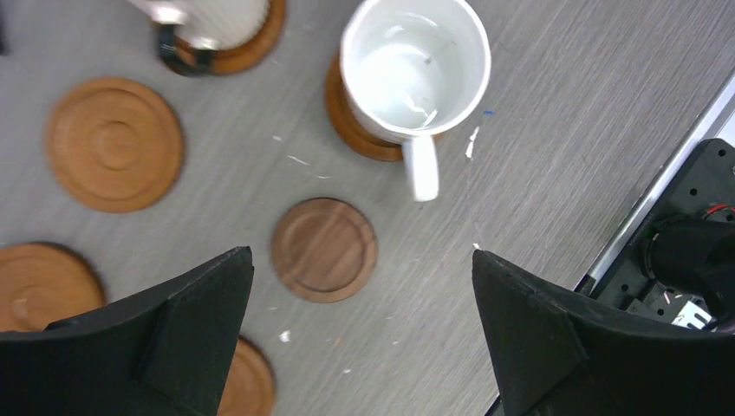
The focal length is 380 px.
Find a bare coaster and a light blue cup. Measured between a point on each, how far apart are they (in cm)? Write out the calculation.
Bare coaster: pixel (322, 250), depth ~ 31.7 cm
Light blue cup: pixel (414, 69), depth ~ 29.7 cm
Gap across the image ~ 16.4 cm
Depth gap = 31.7 - 29.7 = 2.0 cm
Distance = sqrt(gap across the image**2 + depth gap**2) = sqrt(16.4**2 + 2.0**2) = 16.5 cm
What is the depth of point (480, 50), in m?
0.22
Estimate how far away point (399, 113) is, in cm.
30.6
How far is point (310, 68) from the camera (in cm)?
31.1
